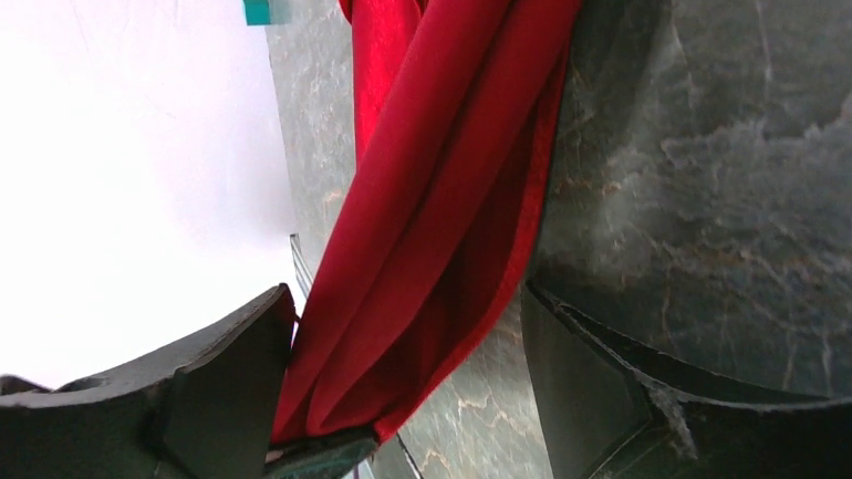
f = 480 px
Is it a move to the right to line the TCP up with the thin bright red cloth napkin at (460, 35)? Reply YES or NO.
YES.
